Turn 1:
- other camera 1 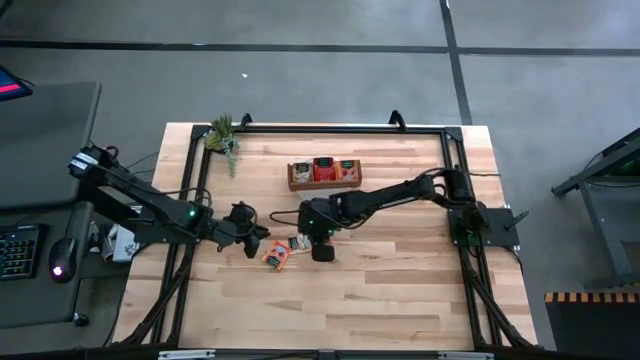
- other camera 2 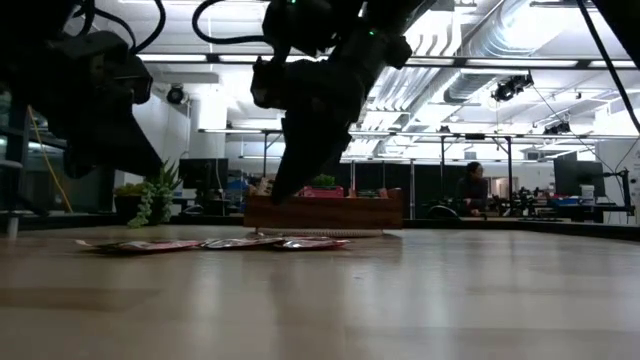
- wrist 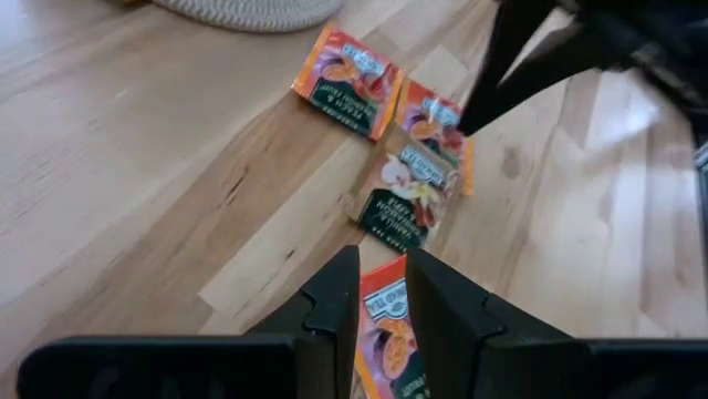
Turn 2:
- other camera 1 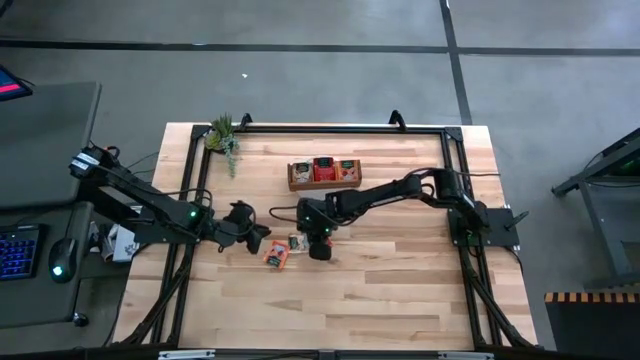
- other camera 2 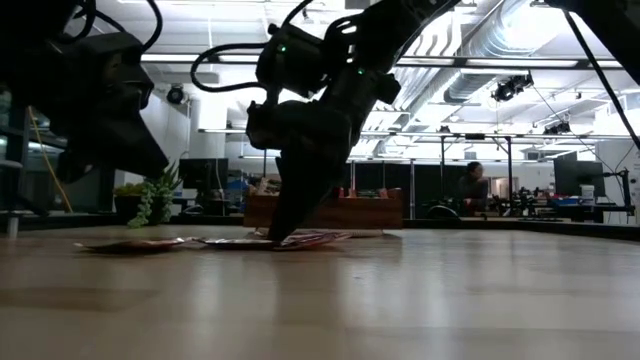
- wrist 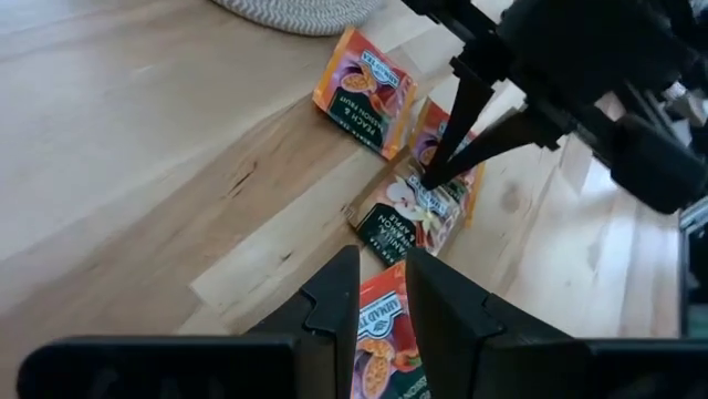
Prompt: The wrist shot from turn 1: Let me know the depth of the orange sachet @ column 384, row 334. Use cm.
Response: 17.4 centimeters from the camera.

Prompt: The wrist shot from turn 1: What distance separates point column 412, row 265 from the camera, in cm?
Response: Maybe 9.6 centimeters.

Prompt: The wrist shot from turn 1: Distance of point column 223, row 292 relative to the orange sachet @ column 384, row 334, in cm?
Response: 7.8 centimeters or so.

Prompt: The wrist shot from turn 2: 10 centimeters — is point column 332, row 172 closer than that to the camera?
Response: no

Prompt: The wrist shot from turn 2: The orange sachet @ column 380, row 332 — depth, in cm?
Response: Roughly 17.9 centimeters.

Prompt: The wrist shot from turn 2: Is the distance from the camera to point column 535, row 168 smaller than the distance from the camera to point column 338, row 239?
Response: no

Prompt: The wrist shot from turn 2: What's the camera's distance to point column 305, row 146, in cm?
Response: Approximately 19.7 centimeters.

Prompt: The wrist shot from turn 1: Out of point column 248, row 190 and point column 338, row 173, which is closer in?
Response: Going with point column 248, row 190.

